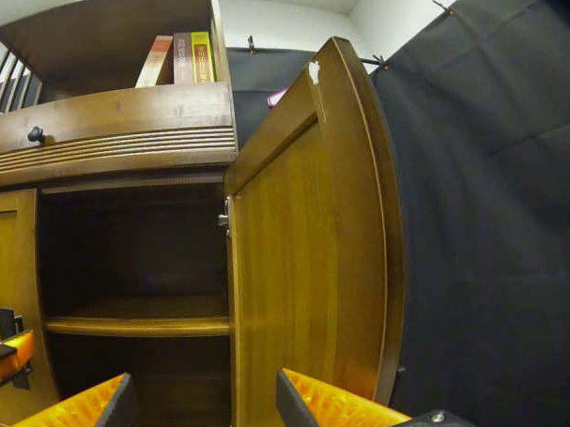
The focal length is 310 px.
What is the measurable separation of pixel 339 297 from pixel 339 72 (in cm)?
11.5

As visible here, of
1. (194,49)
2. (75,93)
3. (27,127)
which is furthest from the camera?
(75,93)

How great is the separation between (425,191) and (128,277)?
1.039m

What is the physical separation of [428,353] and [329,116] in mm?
1087

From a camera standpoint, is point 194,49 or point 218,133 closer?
point 218,133

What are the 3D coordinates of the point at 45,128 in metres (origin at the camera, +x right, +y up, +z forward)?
(-0.361, 0.169, 0.346)

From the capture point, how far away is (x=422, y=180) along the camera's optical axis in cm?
105.6

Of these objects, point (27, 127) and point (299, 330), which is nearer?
point (299, 330)

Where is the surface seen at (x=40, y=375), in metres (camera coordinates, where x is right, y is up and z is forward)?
(-0.354, -0.288, 0.281)

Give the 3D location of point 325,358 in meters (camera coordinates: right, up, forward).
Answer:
(0.026, -0.084, 0.142)

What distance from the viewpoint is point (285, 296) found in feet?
0.686

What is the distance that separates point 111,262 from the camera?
0.670 metres

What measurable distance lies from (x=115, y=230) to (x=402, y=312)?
29.65 inches

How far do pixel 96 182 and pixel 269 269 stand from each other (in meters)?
0.297

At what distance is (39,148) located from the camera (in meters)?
0.337

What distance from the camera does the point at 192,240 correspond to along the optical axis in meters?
0.748

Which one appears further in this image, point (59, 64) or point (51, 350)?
point (59, 64)

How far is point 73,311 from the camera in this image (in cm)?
40.6

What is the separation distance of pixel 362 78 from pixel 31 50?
1.006 metres

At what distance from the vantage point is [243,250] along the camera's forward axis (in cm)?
33.5

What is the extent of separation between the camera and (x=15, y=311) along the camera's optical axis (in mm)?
289

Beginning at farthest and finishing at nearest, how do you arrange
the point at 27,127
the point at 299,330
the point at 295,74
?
the point at 295,74
the point at 27,127
the point at 299,330

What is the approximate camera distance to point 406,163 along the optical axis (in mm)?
1122
